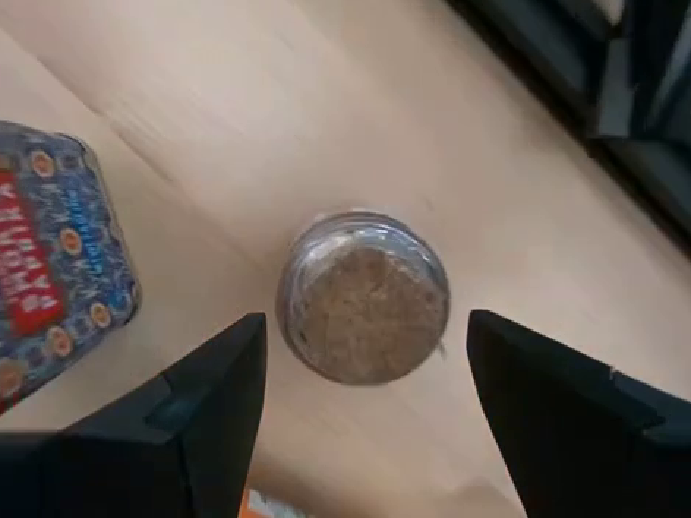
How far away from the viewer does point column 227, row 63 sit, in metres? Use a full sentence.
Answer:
The camera is separated from point column 227, row 63 by 0.148 metres.
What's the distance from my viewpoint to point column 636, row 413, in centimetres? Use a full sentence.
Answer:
From the lens, point column 636, row 413 is about 6.3 centimetres away.
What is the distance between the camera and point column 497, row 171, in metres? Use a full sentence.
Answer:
Along the camera's viewing axis, point column 497, row 171 is 0.159 metres out.
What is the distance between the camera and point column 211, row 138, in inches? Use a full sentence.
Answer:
Relative to the camera, point column 211, row 138 sits at a depth of 5.9 inches.
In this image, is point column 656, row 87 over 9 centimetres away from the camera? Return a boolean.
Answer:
true
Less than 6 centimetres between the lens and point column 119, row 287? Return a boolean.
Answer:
false
